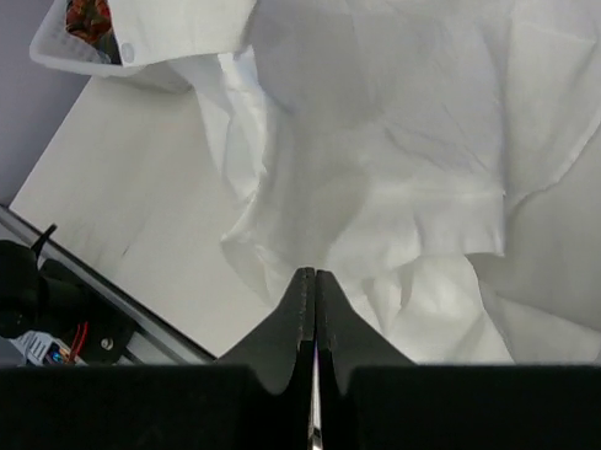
Measured from the camera, the farther of the surface at (596,68) and the surface at (32,346) is the surface at (32,346).
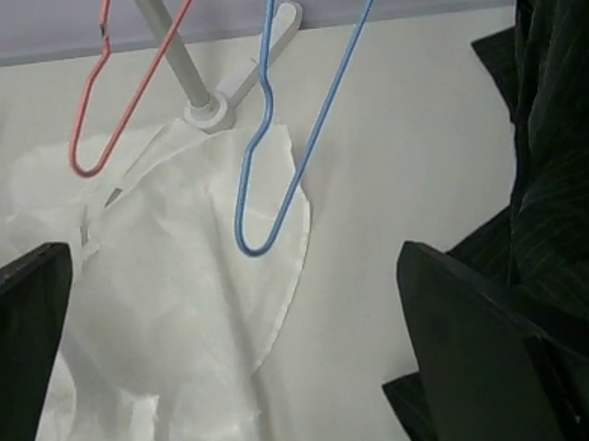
Measured from the camera, the farther of the surface at (111,142) and the surface at (310,352) is the surface at (111,142).
